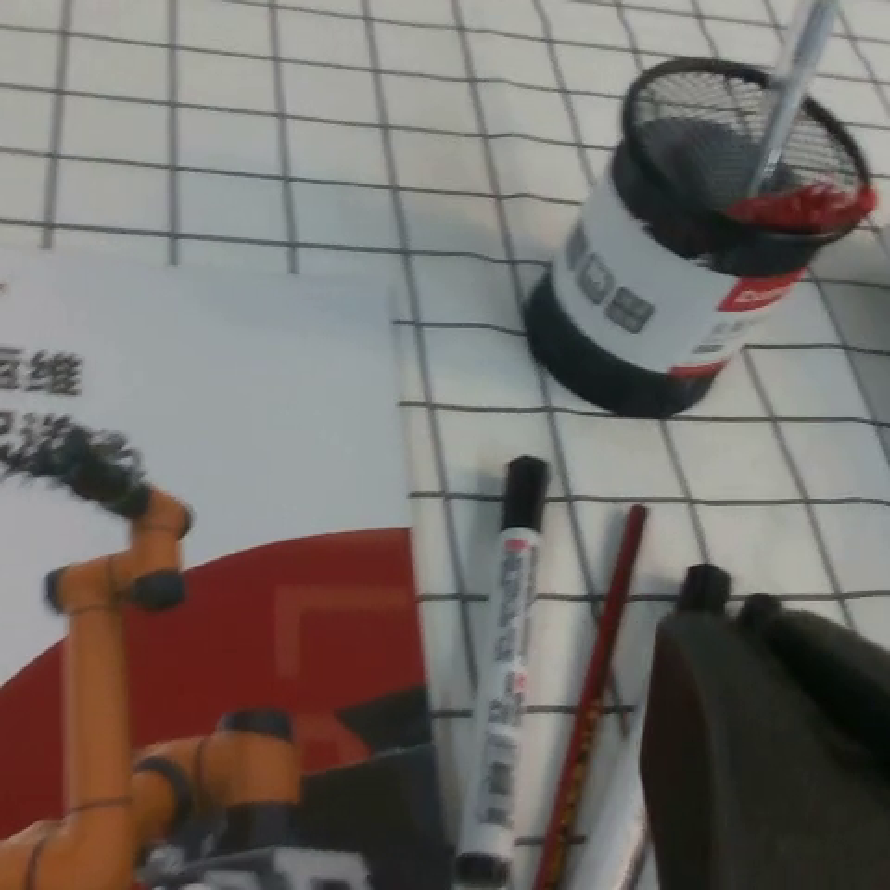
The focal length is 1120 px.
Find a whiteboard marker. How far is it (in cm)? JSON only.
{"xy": [488, 807], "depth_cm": 32.1}
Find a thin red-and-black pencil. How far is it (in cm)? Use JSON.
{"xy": [588, 714], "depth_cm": 35.6}
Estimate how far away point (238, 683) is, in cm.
33.8
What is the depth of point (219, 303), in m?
0.427
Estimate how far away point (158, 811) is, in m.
0.313
